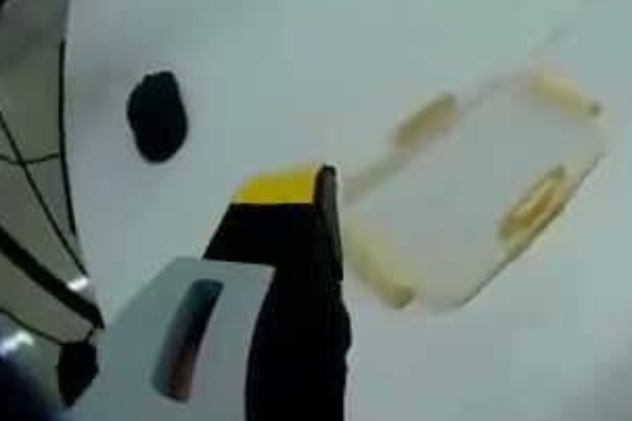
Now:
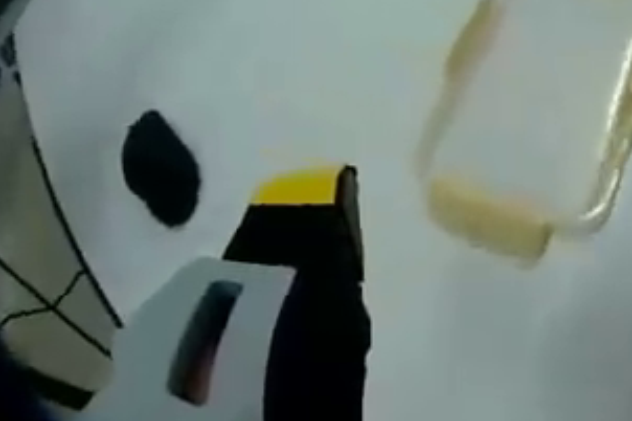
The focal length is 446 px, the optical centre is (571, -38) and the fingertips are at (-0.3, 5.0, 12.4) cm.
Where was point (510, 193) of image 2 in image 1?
[398, 253]
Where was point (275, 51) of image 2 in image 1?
[285, 65]
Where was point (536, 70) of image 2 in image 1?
[465, 168]
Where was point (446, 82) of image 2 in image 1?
[391, 149]
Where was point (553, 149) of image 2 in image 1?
[446, 235]
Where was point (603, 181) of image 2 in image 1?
[472, 275]
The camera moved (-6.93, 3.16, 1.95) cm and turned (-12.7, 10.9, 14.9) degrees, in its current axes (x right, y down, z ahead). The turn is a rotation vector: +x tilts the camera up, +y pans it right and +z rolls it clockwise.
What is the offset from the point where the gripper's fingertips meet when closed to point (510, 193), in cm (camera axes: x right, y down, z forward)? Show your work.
Same point in image 1: (398, 253)
Lens distortion: too large to triangulate
Depth ≈ 20.5 cm
Right of the camera ≈ -3.2 cm
Down from the camera ≈ 11.9 cm
From the fingertips = (right, down, depth) - fingertips = (-3.2, 11.9, 20.5) - (-0.3, 5.0, 12.4) = (-2.9, 6.9, 8.1) cm
Between the fingers? no
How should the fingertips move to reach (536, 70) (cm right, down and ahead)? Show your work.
Same point in image 1: (465, 168)
Lens distortion: noticeable, but triangulation still works here
With the camera's turn undone = (465, 168) rotated by (12.7, -10.9, -14.9) degrees = (428, 96)
Shift in x = 428 - 536 = -108 px
Pixels from centre = 428 - 571 = -143 px
Depth = (focal length · move right - pixels from centre · move ahead) / shift = (446 · (-6.93) - (-143) · 1.95) / (-108) = (-3090.78 - (-278.85)) / (-108) = -2811.93 / (-108) = 26.0 cm
Right of the camera = (x - centre x) · depth / focal length = (536 - 571) · 26.0 / 446 = -2.0 cm
Down from the camera = (y - centre y) · depth / focal length = (70 - (-38)) · 26.0 / 446 = 6.3 cm
From the fingertips = (right, down, depth) - fingertips = (-2.0, 6.3, 26.0) - (-0.3, 5.0, 12.4) = (-1.7, 1.3, 13.6) cm
Between the fingers? no
